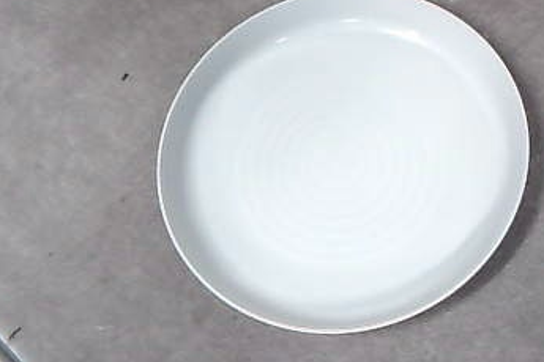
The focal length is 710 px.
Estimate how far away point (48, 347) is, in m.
0.38
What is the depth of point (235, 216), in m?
0.37
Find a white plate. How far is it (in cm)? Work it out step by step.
Position in the image: (346, 144)
Edge pixels: (158, 161), (527, 161)
Size in the image = 527 - 158 = 369 px
True size ≈ 18.6 cm
Distance from the camera = focal length * true size / size in the image = 710 * 18.6 / 369 = 35.8 cm
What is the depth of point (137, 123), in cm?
40.7
